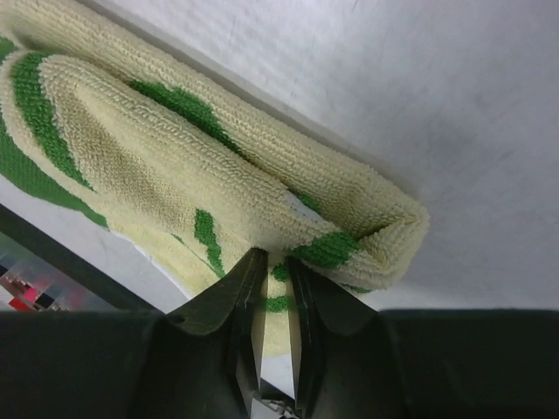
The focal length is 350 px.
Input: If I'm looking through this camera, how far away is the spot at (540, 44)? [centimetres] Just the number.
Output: 6.3
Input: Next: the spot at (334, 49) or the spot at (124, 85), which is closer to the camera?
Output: spot at (334, 49)
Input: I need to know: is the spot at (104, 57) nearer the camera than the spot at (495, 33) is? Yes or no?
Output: no
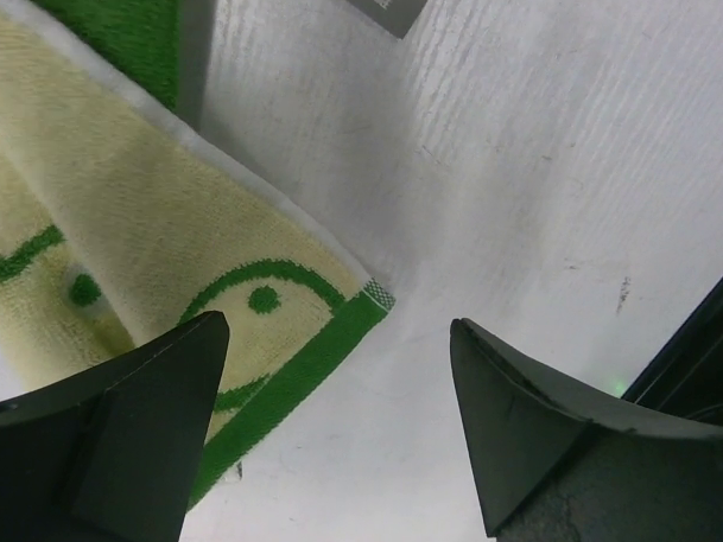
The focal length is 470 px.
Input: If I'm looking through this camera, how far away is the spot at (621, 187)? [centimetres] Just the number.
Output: 16.6
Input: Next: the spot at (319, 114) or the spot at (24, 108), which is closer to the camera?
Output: spot at (24, 108)
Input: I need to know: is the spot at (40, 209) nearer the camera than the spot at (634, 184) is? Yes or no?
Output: yes
